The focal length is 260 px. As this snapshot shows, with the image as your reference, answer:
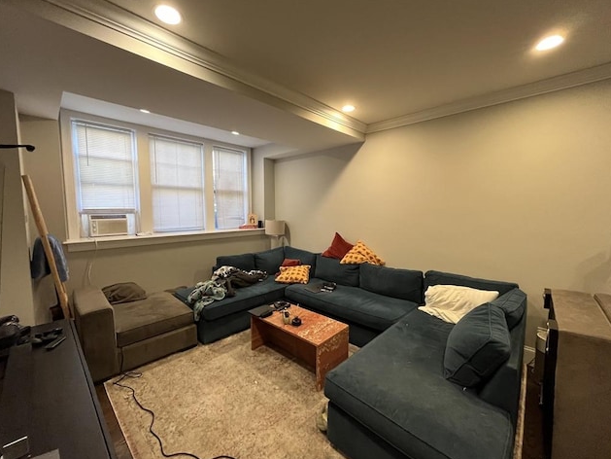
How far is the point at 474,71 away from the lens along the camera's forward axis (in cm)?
215

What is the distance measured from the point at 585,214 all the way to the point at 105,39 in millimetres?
3780

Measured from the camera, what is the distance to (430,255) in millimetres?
3155

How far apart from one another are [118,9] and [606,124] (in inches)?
143

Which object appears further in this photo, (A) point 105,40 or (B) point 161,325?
(B) point 161,325

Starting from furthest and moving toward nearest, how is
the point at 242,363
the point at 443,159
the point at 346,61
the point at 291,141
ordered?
1. the point at 291,141
2. the point at 443,159
3. the point at 242,363
4. the point at 346,61

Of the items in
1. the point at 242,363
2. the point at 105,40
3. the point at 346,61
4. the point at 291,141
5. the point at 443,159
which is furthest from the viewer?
the point at 291,141

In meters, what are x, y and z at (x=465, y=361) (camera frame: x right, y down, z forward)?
(0.94, 0.77, 1.48)

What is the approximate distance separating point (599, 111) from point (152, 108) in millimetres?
3960

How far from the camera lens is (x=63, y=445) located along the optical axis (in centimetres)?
86

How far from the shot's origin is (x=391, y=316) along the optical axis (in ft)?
8.36

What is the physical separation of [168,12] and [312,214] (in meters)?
3.29

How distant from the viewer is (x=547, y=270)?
2392 mm

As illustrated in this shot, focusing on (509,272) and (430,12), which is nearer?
(430,12)

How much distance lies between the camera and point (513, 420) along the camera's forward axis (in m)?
1.35

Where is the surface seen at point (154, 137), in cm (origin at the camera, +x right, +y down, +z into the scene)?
(-228, -139, 387)

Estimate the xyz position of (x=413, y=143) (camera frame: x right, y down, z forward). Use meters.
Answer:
(1.35, -1.08, 3.20)

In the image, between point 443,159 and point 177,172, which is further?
point 177,172

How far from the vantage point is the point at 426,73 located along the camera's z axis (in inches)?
85.9

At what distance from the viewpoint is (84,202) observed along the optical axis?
3.30m

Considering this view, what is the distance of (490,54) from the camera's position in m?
1.91

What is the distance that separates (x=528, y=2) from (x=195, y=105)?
250cm

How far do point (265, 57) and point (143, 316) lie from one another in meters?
2.60
